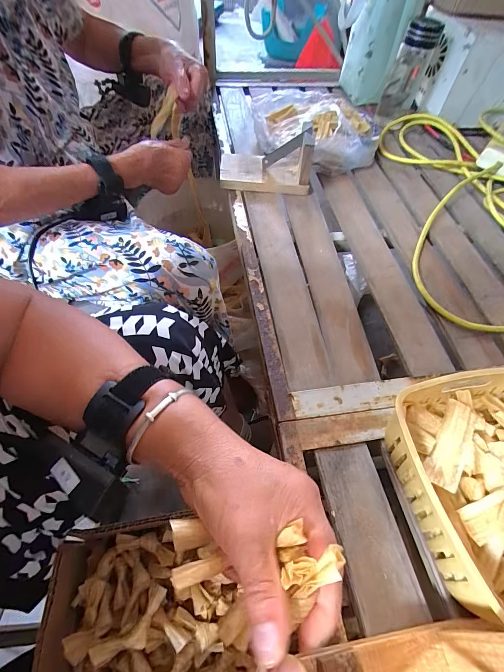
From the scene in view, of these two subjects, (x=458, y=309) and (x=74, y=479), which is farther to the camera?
(x=458, y=309)

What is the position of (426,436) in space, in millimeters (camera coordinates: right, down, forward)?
(161, 93, 296)

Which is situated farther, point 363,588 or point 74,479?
point 363,588

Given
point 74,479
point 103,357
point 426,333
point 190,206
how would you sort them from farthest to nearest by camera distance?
point 190,206
point 426,333
point 103,357
point 74,479

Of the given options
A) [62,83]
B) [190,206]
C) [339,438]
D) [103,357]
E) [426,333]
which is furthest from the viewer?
[190,206]

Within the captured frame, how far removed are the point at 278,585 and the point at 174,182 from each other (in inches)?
20.10

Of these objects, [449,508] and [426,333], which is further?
[426,333]

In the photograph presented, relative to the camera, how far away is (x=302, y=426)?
35.5 cm

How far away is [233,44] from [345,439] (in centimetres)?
199.4

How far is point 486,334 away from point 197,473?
1.427ft

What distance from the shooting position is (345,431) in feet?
1.16

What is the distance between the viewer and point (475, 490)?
10.34 inches

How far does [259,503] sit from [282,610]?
50mm

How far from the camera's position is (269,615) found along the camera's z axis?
0.17 meters

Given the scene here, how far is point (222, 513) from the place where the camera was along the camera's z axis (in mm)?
186

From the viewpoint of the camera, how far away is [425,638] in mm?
236

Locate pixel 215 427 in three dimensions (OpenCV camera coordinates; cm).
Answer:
(-2.5, 6.3, 22.3)

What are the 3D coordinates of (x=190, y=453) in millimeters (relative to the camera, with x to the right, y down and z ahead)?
(-41, 78, 212)

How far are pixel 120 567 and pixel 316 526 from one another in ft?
1.05

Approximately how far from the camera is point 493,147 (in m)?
0.61

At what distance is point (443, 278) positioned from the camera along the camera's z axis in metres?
0.49

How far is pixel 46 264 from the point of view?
0.43 meters

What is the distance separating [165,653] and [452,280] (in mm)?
603
